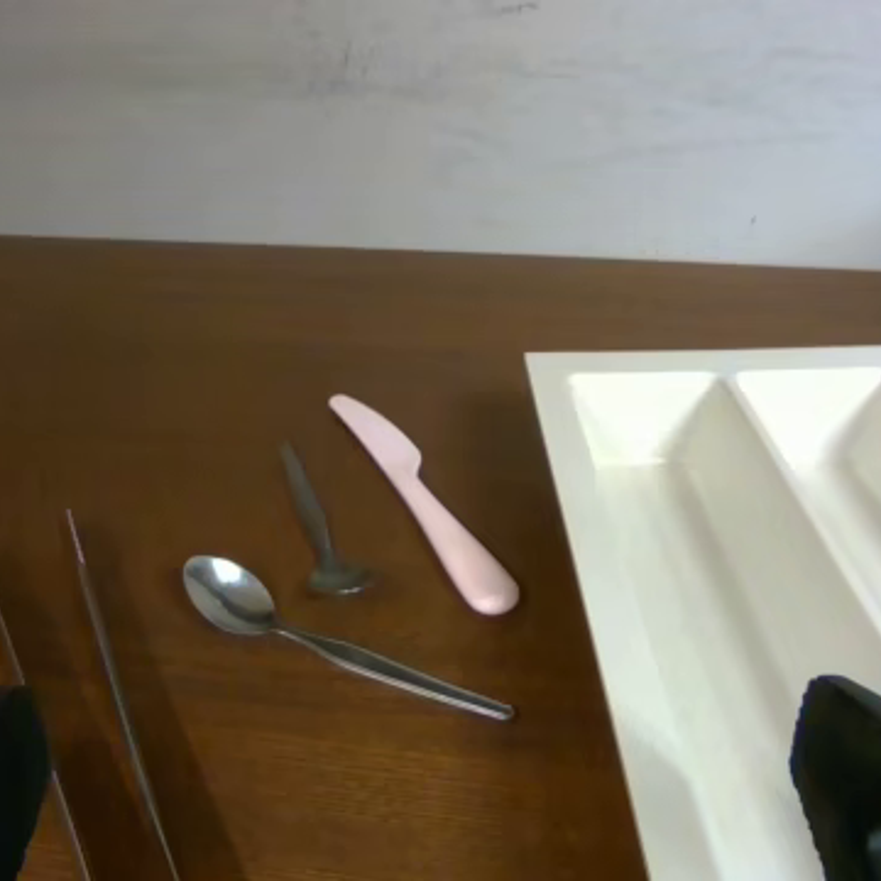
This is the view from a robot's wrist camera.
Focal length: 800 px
1. Scanning the image left to right, which of the spoon located at <231, 598> or the thin metal utensil located at <84, 573> would the arm reach last?
The spoon
2. If the thin metal utensil located at <84, 573> and the spoon located at <231, 598> were packed into a tray keeping their left-to-right order from the photo, which end would the spoon located at <231, 598> go in, left or right?
Right
3. Panning which way, right or left, would be sensible if you want the tray located at <806, 534> centred in the shot?
Right
